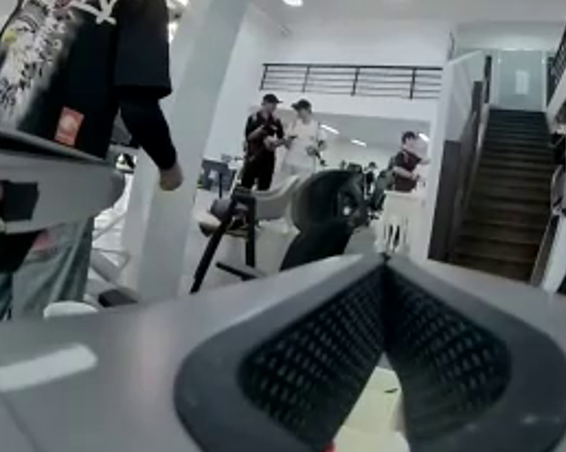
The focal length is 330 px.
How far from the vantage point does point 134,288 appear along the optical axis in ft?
5.608

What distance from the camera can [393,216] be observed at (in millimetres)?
3213

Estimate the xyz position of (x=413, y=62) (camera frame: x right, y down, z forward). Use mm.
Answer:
(1860, -2338, 4151)

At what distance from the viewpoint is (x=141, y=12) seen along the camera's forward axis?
71.2cm

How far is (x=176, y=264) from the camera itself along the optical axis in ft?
6.087

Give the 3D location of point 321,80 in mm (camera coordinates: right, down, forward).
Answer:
(542, -2321, 5010)

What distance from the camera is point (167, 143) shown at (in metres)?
0.897

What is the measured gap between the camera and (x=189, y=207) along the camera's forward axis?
5.945 ft

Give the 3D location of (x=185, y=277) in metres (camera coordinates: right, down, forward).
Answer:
(-0.575, 0.315, 2.128)

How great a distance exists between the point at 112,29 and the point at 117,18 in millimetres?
31

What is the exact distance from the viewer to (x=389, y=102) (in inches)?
175.28

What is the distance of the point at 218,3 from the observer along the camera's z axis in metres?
1.510

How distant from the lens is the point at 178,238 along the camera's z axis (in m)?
1.821
